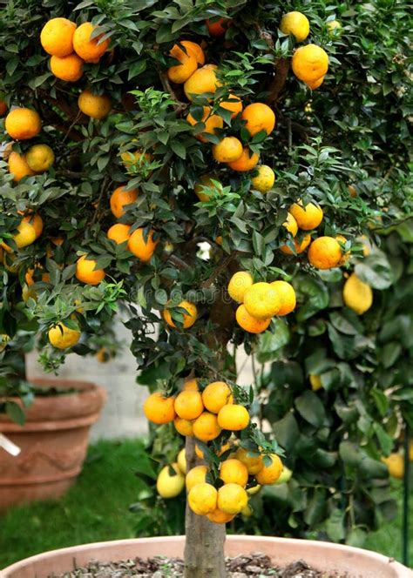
- Distance of the orange fruit seen at column 89, row 43 from the lens?
A) 10.4 ft
B) 3.3 ft
C) 5.9 ft
- C
- Distance of the yellow citrus fruit seen at column 357, row 294 from the lens?
A) 17.5 ft
B) 9.5 ft
C) 32.3 ft
- B
- Planning a pinch grasp on the orange fruit seen at column 89, row 43: how wide is it?
A) 0.3 ft
B) 0.2 ft
- B
- Edge to edge, how wide is the yellow citrus fruit seen at column 357, row 294?
A) 0.2 ft
B) 0.3 ft
- A
